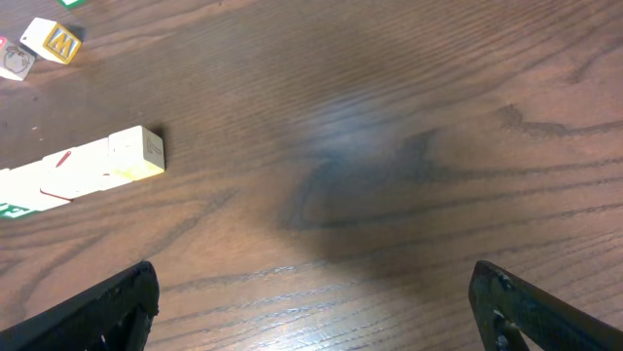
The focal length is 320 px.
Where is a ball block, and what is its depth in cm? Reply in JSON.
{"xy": [49, 38], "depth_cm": 30.5}
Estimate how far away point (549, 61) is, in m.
0.231
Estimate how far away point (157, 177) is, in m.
0.262
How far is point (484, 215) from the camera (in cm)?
20.7
